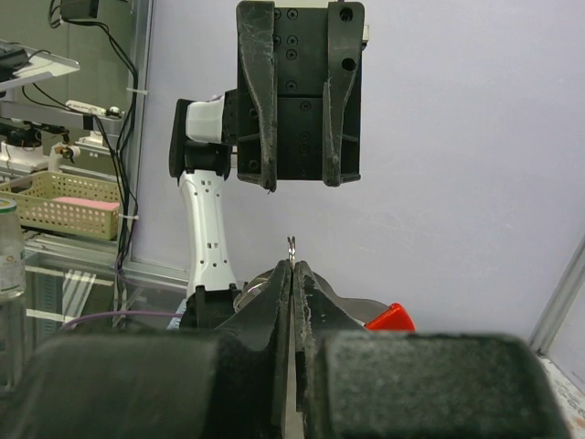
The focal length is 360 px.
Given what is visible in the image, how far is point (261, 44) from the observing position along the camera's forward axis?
19.1 centimetres

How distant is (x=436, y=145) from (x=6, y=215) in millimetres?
784

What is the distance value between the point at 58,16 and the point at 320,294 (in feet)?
3.090

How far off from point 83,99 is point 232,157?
1.856m

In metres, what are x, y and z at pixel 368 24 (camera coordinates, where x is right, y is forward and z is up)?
(0.138, 0.671, 0.377)

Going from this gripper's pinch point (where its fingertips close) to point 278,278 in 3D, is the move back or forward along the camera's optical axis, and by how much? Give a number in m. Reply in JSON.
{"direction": "back", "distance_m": 0.030}

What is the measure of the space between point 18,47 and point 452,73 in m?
0.766

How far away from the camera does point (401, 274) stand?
32.80 inches

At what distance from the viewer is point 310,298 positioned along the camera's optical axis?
0.100 meters

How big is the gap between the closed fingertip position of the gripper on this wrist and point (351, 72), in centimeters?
10.9

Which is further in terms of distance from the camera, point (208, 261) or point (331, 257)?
point (331, 257)

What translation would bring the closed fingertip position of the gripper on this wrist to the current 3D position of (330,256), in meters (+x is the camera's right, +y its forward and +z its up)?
(0.080, 0.671, -0.057)

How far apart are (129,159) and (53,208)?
27.6cm

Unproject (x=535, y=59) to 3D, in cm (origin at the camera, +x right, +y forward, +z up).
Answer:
(46.4, 68.5, 31.7)

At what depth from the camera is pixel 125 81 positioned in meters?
0.705

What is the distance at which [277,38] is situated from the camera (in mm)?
207

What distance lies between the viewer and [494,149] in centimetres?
74.1

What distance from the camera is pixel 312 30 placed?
8.15 inches

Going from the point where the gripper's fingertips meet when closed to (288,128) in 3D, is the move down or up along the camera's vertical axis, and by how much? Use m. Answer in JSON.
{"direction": "up", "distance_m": 0.076}

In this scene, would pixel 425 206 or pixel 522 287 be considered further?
pixel 522 287

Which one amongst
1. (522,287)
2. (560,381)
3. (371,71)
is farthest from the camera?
(522,287)

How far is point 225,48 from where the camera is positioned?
67.8 cm

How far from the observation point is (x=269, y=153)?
150 mm

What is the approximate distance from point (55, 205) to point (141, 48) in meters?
0.437

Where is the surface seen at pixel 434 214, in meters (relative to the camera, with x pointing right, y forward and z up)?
(0.306, 0.787, 0.020)

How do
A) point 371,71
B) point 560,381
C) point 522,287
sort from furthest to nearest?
point 522,287 → point 560,381 → point 371,71
